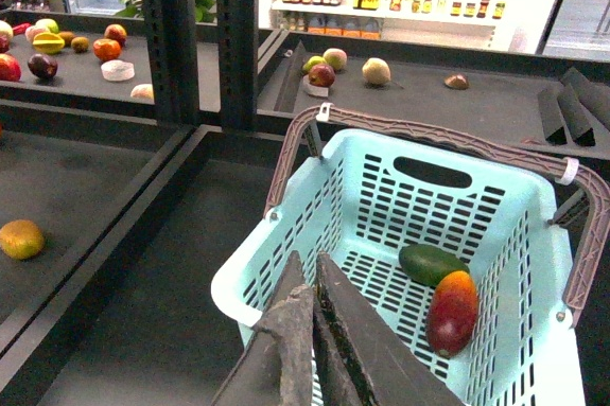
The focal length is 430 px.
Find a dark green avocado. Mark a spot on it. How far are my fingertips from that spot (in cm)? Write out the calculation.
Where the fingertips would meet: at (307, 265), depth ≈ 10.2 cm
Dark green avocado: at (432, 262), depth ≈ 59.3 cm
Forward = object depth - fingertip depth = 59.3 - 10.2 = 49.1 cm
Right of the fingertips ≈ 21.9 cm
Down from the fingertips ≈ 9.9 cm
Distance = √(forward² + right² + down²) = √(49.1² + 21.9² + 9.9²) = 54.7 cm
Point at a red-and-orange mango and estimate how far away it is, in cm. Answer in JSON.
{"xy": [451, 312], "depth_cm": 51.2}
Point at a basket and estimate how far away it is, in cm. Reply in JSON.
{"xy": [525, 235], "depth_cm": 49.1}
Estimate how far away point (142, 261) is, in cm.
64.7
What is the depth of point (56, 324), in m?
0.483
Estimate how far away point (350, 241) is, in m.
0.684
